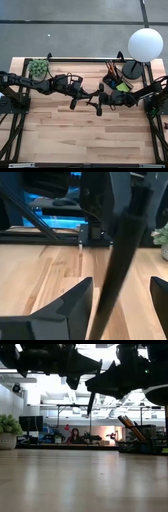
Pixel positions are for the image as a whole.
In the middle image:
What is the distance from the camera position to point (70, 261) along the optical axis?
1.493ft

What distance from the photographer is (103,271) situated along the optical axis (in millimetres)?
410

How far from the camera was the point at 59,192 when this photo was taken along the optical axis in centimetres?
14.2

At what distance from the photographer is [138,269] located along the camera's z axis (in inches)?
16.35

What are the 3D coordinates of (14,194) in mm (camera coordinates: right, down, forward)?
(-203, -183, 488)

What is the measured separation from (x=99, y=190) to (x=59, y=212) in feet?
2.382

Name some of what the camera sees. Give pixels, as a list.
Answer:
- dark pen [118,261]

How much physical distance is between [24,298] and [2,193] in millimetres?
324

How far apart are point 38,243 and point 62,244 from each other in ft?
0.260

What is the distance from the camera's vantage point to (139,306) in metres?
0.297

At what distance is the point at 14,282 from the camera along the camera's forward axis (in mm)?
377

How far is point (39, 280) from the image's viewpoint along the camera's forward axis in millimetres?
381

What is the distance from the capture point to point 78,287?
8.7 centimetres

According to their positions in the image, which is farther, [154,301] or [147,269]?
[147,269]

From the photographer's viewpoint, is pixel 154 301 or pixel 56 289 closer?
pixel 154 301

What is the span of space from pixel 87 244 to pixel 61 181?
1.294 ft

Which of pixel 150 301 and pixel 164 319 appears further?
pixel 150 301

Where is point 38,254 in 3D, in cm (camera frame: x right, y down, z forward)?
(-13.4, -0.5, 49.2)
